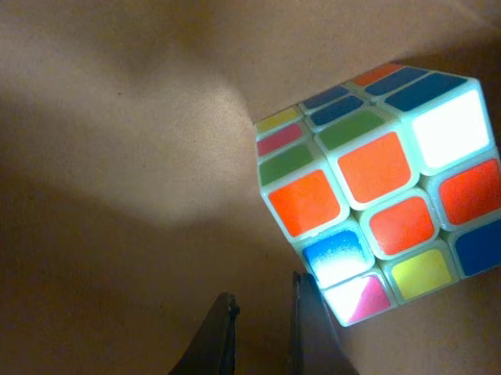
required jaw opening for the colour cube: 0.057 metres
